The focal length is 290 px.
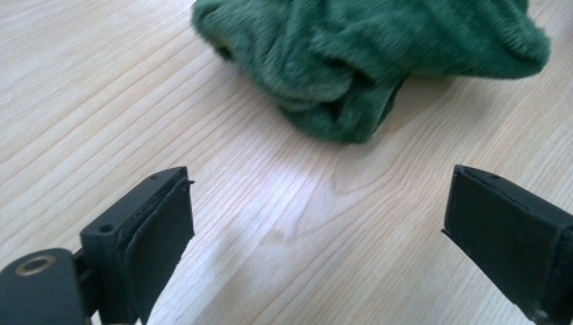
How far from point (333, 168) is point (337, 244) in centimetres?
3.6

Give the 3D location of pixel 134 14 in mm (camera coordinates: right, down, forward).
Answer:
(-96, -93, 183)

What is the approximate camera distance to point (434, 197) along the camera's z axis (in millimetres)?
138

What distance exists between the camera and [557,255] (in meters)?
0.060

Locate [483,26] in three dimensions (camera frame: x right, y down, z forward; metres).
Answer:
(0.078, -0.054, 0.116)

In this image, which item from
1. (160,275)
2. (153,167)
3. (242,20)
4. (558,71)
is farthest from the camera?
(558,71)

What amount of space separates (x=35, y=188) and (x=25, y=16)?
0.391 ft

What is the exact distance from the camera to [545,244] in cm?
6.2

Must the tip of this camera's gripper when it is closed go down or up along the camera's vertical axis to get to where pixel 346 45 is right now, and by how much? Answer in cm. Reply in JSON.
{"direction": "up", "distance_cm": 5.3}

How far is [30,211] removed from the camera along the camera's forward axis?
0.135m

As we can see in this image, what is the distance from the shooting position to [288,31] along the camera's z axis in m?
0.115

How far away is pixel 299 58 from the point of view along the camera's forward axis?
0.377 ft

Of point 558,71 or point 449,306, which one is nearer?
point 449,306

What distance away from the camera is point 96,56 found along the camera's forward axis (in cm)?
17.0

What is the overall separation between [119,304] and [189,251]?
0.068 m

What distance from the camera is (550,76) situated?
6.47 inches

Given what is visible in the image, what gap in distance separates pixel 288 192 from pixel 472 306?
0.090 metres

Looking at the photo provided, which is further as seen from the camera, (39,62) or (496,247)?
(39,62)

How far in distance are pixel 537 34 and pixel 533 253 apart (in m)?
0.100

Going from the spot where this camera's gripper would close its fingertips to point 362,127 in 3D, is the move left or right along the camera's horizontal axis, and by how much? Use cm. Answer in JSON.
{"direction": "right", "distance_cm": 2.4}

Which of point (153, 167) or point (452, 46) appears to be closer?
point (452, 46)

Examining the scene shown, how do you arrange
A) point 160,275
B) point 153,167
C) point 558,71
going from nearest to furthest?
point 160,275, point 153,167, point 558,71

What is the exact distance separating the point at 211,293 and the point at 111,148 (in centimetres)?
8.8

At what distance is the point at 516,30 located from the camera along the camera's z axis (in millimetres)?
115

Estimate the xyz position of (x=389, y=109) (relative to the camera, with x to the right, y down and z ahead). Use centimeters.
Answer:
(5.3, -2.8, 15.1)

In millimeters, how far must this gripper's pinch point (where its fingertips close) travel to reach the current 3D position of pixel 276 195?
30

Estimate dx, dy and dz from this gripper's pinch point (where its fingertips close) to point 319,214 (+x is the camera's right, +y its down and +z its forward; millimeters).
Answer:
(5, 16, 21)
